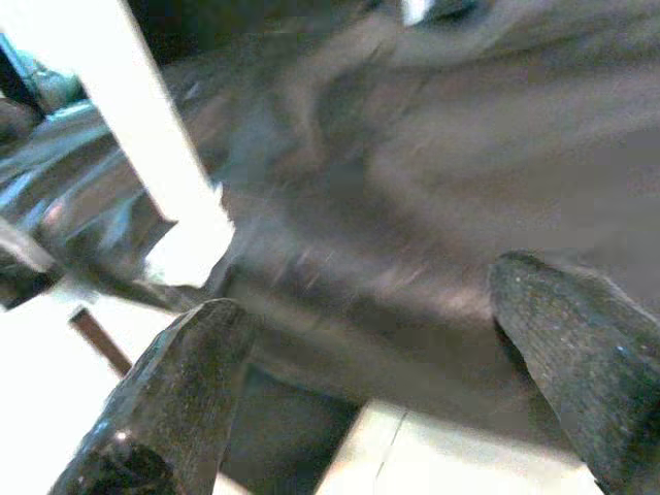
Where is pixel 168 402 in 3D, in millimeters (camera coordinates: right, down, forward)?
(-25, 25, 64)

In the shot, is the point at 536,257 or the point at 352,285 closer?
the point at 536,257

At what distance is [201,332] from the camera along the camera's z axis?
7.9 cm

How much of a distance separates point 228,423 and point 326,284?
0.177 ft

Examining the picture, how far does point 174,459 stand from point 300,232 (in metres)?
0.088

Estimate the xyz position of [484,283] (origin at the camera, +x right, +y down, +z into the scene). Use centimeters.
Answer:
(4.2, 1.1, 11.4)

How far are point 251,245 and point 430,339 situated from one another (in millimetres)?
68

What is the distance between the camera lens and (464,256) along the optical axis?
122mm

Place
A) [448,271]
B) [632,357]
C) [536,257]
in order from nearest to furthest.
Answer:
[632,357]
[536,257]
[448,271]

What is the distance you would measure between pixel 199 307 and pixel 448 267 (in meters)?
0.070

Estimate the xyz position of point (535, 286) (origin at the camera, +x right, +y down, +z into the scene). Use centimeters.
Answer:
(3.9, 0.8, 7.9)

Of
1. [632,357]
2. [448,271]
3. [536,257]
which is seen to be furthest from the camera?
[448,271]

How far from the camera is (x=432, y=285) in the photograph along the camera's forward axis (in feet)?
0.391

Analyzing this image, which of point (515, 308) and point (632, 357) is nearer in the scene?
point (632, 357)

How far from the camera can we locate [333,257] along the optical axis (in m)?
0.135

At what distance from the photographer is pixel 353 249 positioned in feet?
0.447

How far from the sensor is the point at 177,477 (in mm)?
62

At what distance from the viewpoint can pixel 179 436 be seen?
0.212 ft

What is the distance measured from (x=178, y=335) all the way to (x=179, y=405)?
13mm

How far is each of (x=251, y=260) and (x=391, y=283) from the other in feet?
0.153

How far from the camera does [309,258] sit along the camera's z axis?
0.140 meters

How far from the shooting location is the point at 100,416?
6.4 centimetres

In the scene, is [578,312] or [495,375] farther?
[495,375]
